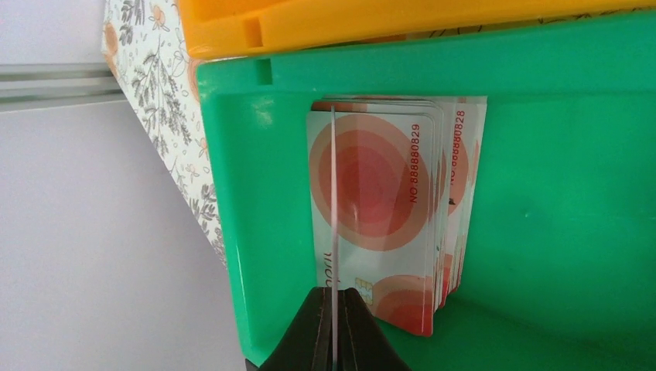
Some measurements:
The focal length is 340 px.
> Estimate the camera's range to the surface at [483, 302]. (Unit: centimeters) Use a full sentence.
The surface at [483, 302] appears at a camera distance of 14.8 centimeters.
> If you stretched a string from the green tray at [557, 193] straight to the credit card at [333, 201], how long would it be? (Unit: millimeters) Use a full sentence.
The distance from the green tray at [557, 193] to the credit card at [333, 201] is 82 millimeters.
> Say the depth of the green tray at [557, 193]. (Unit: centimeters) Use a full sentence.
The green tray at [557, 193] appears at a camera distance of 11.9 centimeters.
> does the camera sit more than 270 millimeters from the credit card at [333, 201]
no
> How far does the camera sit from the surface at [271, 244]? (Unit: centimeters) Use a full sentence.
From the lens, the surface at [271, 244] is about 13.4 centimeters away.
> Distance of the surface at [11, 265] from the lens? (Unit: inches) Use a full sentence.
The surface at [11, 265] lies at roughly 10.2 inches from the camera.
